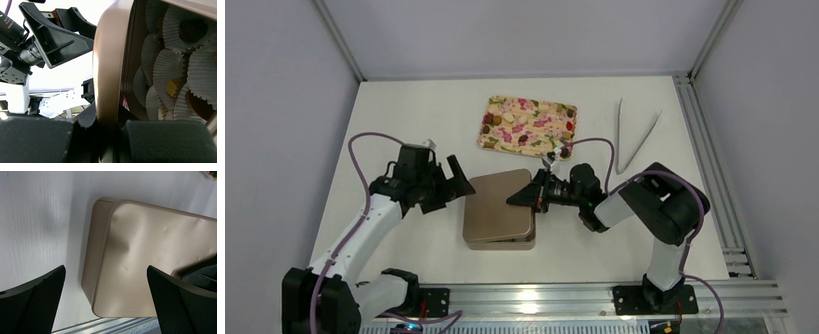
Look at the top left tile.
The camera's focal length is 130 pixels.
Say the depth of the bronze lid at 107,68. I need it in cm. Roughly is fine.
6 cm
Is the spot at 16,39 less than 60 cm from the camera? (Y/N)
Y
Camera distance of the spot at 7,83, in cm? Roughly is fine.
34 cm
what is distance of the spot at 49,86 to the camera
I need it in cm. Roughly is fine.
80 cm
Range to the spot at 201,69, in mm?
130 mm
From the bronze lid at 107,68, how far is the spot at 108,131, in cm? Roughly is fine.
4 cm
